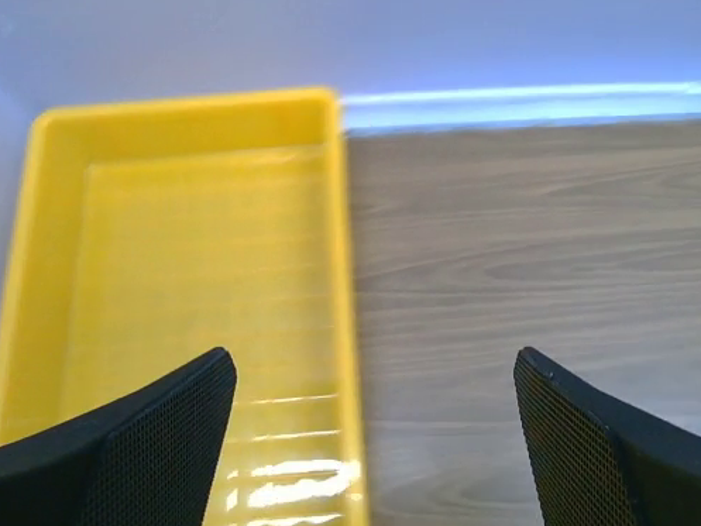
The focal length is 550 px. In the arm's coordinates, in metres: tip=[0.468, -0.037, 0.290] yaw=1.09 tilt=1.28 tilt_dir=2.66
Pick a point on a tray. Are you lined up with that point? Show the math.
Tray: pixel (182, 227)
Going straight down, the gripper lands at: (379, 458)
Error right in the picture ≈ -0.169 m
Error up in the picture ≈ 0.187 m
Picture right, in the arm's axes = (cos(yaw), sin(yaw)) = (cos(1.09), sin(1.09)) = (0.462, 0.887)
Picture up, in the arm's axes = (-sin(yaw), cos(yaw)) = (-0.887, 0.462)
Move = error right × picture right + error up × picture up = -0.169 × (0.462, 0.887) + 0.187 × (-0.887, 0.462) = (-0.244, -0.064) m
Goal = tip + move = (0.468, -0.037) + (-0.244, -0.064) = (0.224, -0.101) m
Length of the move = √((-0.244)² + (-0.064)²) = 0.252 m
Lined up (within 0.02 m)? 0.252 ≥ 0.02, so no
